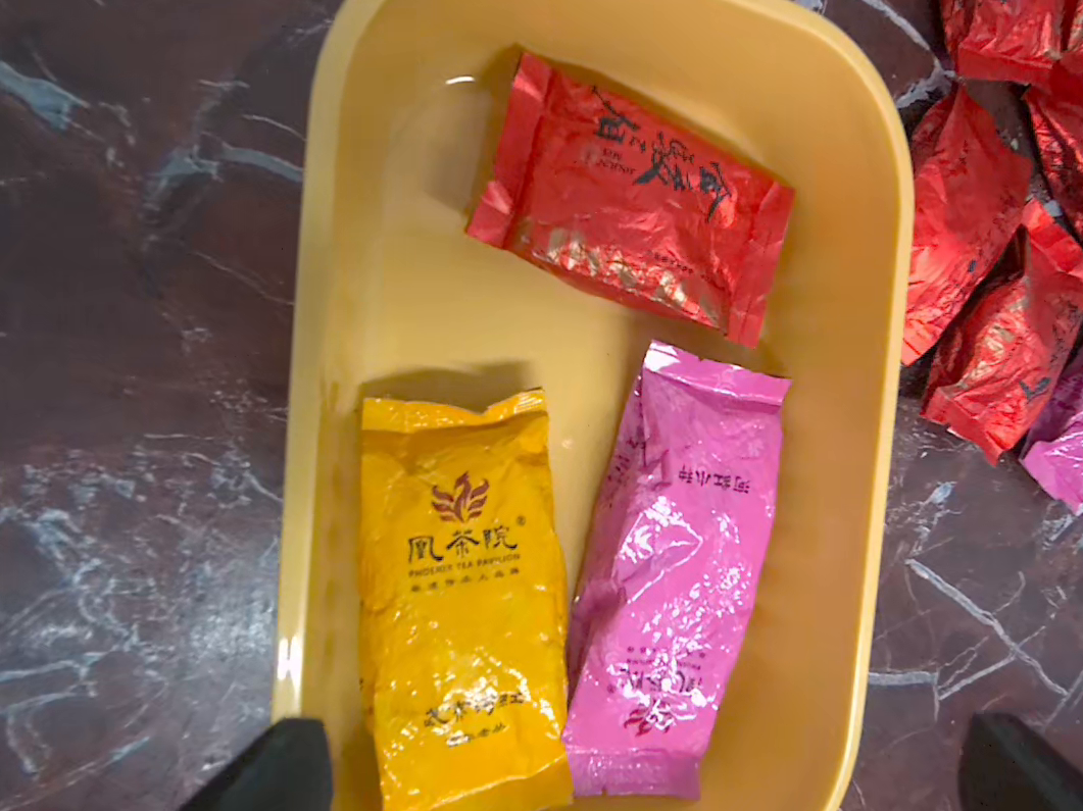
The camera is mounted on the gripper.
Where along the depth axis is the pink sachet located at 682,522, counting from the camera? Approximately 21.5 centimetres.
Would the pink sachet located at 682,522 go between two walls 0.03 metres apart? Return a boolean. False
